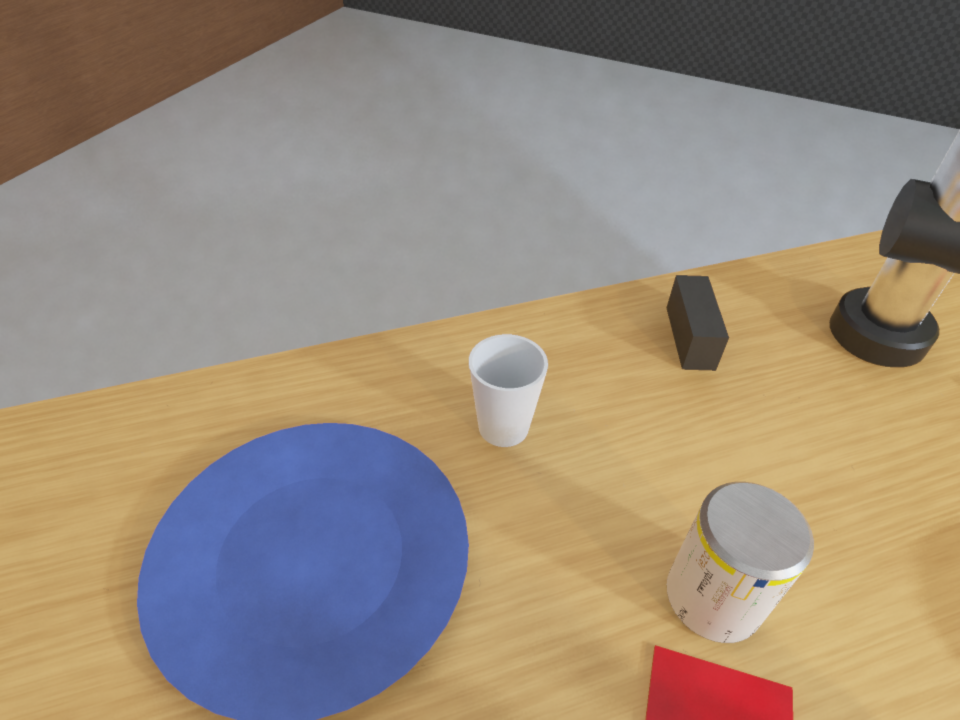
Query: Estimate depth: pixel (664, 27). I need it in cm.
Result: 291.3 centimetres
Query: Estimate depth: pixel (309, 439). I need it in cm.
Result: 60.3 centimetres
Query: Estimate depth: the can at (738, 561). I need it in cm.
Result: 42.1 centimetres
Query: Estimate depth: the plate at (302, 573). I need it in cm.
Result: 52.1 centimetres
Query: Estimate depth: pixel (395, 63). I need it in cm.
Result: 302.6 centimetres
